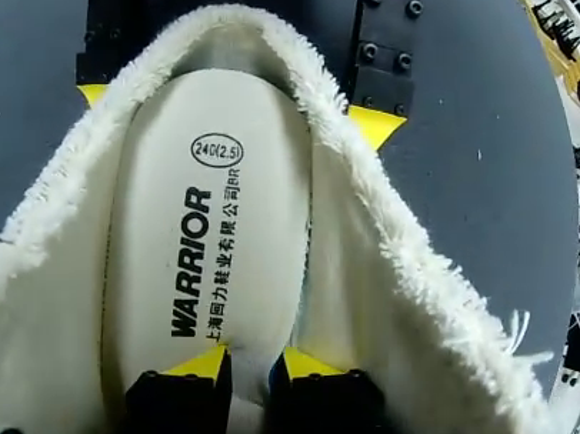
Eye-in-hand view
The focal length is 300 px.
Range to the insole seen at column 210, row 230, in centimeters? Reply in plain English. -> That's 9.7 cm.
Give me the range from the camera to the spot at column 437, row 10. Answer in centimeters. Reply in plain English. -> Depth: 15.4 cm.
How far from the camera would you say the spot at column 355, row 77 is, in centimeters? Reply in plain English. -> I'd say 8.7 cm.
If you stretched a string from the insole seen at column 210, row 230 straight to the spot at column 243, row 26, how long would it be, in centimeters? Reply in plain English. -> It's about 6.8 cm.
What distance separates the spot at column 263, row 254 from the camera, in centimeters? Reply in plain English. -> Depth: 9.9 cm.
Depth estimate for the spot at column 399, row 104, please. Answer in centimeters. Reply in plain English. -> Looks like 8.9 cm.
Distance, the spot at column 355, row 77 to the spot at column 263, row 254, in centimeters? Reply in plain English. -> Approximately 6.5 cm.
